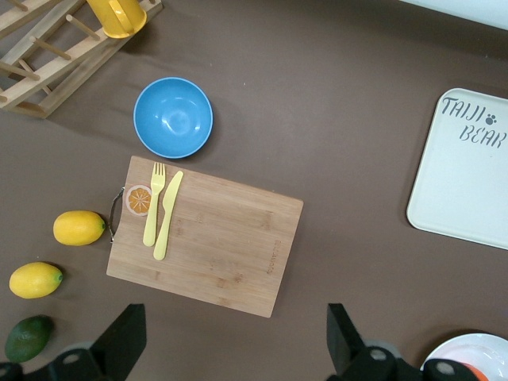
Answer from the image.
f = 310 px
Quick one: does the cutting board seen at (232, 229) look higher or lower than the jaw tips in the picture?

higher

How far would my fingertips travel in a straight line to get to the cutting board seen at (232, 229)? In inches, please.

16

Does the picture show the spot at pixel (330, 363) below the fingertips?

yes

